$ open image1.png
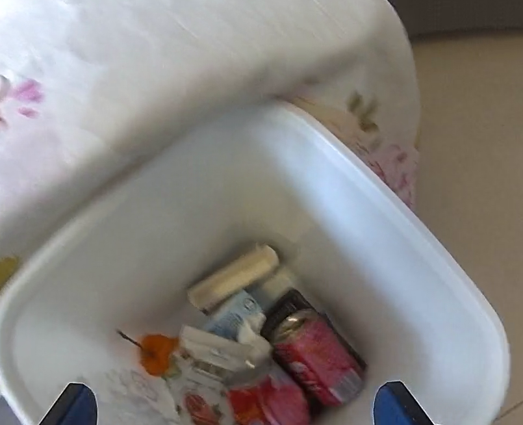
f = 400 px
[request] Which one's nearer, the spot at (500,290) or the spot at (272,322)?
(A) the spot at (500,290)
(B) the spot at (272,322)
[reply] B
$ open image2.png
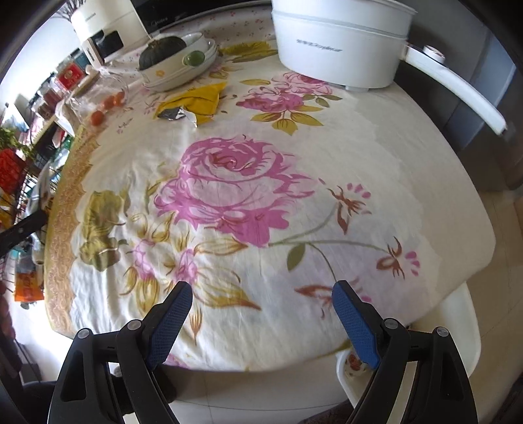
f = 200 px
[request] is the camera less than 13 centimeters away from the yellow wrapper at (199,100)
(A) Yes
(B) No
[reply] B
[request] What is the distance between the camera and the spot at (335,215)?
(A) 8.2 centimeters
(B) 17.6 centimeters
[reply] B
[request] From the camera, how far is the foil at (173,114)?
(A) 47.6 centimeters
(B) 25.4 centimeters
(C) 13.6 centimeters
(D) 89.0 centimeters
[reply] B
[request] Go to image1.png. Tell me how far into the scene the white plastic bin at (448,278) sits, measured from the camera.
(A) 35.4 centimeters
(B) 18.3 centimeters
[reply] B
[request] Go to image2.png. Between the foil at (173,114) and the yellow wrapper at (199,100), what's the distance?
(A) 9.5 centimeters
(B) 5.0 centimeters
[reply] B
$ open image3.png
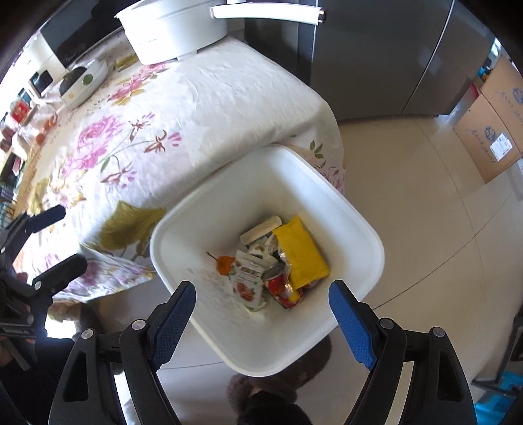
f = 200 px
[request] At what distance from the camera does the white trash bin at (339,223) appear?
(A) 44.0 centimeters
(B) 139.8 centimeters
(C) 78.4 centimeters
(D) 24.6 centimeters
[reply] D
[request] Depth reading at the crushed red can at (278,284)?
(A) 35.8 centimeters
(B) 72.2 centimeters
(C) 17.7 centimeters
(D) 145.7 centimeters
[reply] A
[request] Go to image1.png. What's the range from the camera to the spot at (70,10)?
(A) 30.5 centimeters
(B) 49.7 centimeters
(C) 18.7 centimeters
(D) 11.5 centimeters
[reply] C
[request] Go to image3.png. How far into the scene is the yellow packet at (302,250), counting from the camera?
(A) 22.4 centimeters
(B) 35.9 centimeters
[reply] B
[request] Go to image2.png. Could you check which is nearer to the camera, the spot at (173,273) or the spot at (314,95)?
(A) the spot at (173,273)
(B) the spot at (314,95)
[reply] A
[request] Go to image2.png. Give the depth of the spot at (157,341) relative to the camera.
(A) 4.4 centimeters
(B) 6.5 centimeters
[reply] B
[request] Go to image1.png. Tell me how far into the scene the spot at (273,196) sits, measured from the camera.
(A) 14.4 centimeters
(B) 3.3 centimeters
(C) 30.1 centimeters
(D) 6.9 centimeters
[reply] C
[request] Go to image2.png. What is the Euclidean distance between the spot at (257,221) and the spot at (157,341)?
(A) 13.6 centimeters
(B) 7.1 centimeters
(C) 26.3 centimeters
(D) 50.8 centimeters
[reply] A
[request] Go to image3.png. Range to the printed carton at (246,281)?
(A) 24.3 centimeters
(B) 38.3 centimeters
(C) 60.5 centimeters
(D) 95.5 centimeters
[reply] B
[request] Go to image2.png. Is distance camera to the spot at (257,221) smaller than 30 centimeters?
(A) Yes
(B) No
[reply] A
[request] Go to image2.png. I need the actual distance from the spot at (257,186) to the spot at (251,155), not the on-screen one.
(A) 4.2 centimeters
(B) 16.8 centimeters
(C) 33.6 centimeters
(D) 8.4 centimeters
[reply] A
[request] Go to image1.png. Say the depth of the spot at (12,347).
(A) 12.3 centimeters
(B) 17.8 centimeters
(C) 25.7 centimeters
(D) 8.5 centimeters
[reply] B
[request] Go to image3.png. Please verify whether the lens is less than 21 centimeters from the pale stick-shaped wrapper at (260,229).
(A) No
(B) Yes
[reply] A
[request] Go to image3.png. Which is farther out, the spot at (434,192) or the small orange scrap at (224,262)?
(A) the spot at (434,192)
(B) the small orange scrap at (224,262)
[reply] A
